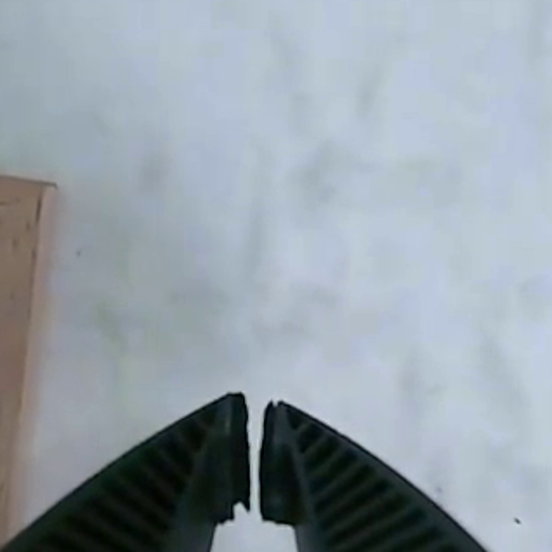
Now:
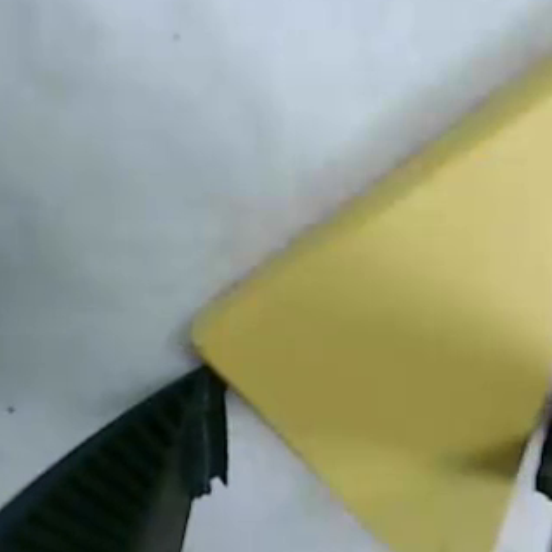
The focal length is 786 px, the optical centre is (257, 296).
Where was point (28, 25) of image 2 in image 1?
out of view
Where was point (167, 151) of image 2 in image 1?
out of view
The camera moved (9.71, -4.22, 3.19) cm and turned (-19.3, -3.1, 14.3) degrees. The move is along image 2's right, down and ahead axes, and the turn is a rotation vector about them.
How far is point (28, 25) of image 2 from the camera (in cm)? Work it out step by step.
Same point in image 1: out of view, so can't triangulate
Depth ≈ 9.6 cm
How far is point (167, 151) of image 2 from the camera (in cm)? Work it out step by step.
Same point in image 1: out of view, so can't triangulate
Depth ≈ 10.2 cm
